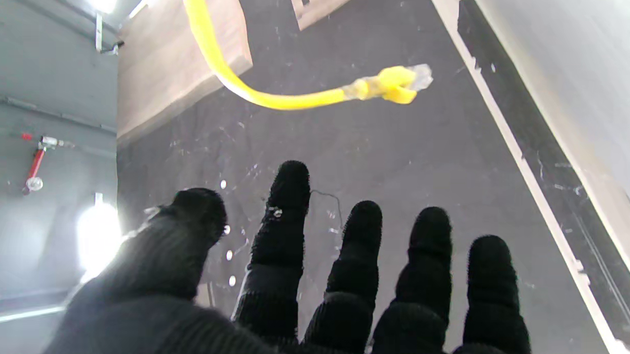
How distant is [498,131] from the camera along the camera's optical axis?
443mm

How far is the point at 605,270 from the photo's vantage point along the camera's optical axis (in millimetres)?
352

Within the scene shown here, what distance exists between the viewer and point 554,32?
12.07 inches

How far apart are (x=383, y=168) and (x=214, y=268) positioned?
0.46 m

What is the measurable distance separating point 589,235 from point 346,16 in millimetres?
595

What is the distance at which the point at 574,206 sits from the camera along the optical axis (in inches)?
14.92

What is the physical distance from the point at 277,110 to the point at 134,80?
68.9 centimetres

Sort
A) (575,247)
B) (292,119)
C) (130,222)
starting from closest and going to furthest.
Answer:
(575,247), (292,119), (130,222)

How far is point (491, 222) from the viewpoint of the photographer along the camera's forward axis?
42.2 cm

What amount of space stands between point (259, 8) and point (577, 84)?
29.09 inches

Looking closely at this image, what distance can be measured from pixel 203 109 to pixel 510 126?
0.73 m

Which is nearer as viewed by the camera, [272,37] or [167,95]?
[272,37]

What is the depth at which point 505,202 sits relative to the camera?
0.42 m

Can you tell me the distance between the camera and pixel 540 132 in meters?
0.41

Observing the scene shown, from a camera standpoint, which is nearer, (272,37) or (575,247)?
(575,247)

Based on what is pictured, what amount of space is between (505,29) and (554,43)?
0.13 metres

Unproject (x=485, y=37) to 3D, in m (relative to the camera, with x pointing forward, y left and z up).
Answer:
(0.483, -0.297, 0.243)

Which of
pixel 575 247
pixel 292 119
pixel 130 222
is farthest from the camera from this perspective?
pixel 130 222

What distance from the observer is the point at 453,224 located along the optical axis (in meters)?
0.45

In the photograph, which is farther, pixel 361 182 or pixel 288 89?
pixel 288 89

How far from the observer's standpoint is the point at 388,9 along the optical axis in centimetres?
58.7

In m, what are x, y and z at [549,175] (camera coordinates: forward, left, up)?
(0.399, -0.340, 0.002)

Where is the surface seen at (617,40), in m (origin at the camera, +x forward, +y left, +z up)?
(0.229, -0.256, 0.116)
